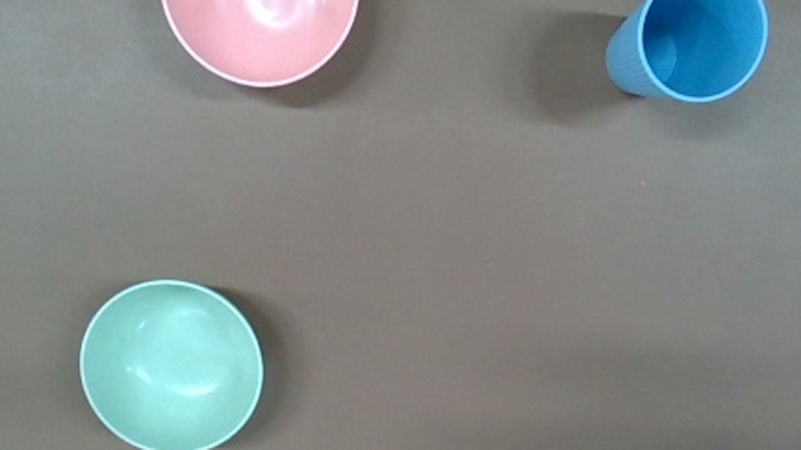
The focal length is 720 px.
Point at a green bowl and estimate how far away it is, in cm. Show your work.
Location: (169, 350)
Opposite edges: (80, 367), (262, 367)
Size in pixels = 262 - 80 = 182 px
True size ≈ 13.5 cm
Depth = focal length * true size / size in pixels = 720 * 13.5 / 182 = 53.4 cm
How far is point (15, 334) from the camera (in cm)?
57.8
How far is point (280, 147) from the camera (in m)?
0.555
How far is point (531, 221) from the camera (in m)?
0.568
